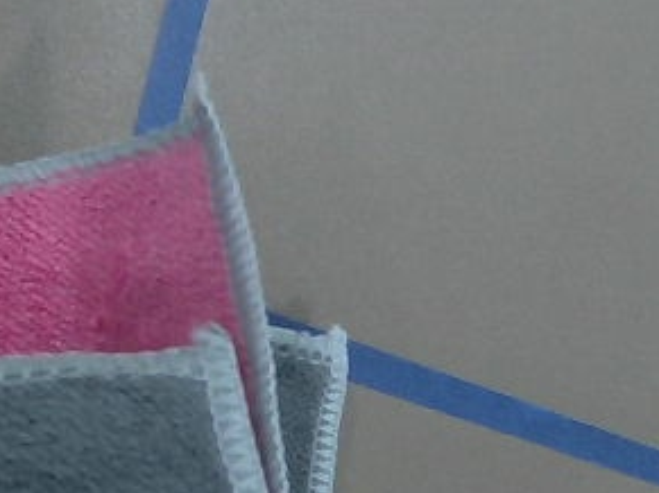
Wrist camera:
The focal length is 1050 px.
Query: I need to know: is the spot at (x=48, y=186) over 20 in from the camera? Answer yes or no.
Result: No.
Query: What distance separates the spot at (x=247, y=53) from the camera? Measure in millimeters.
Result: ~252 mm.
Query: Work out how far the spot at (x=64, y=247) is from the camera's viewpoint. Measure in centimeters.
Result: ~19.5 cm.
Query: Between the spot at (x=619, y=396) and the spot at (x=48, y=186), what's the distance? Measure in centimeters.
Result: ~18.2 cm.
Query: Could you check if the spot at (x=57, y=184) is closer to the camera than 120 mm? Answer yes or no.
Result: No.
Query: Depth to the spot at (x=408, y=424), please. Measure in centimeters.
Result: ~26.3 cm.
